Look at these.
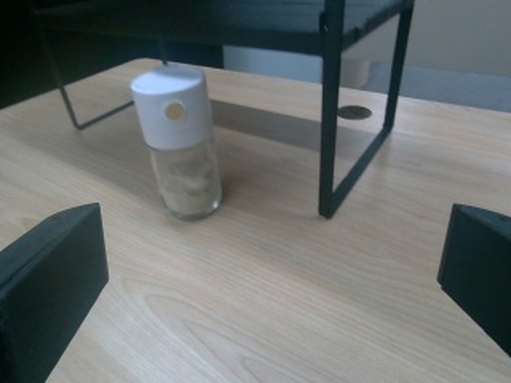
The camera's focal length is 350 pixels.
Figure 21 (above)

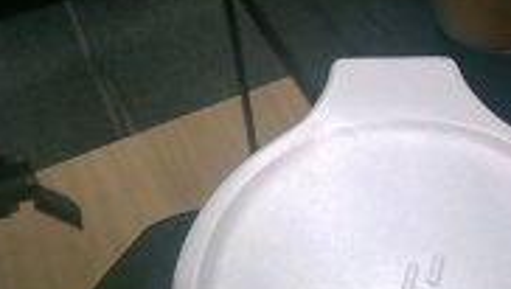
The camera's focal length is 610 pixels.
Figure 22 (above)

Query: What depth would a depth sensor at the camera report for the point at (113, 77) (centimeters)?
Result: 175.8 centimeters.
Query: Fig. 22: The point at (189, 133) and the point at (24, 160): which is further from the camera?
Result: The point at (189, 133).
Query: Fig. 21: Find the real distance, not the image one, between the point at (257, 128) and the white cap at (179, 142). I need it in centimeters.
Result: 27.9 centimeters.
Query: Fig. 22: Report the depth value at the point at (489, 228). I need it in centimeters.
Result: 8.0 centimeters.
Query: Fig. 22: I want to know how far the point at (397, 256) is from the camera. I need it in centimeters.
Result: 8.0 centimeters.
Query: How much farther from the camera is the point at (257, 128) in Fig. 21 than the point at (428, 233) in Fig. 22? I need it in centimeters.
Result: 51.9 centimeters.
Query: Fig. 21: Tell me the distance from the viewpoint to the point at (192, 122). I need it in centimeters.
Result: 33.3 centimeters.
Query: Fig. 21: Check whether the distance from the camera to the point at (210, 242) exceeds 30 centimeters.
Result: Yes.
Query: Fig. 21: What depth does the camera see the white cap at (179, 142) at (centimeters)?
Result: 33.9 centimeters.
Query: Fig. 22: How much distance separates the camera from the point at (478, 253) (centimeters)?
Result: 7.8 centimeters.
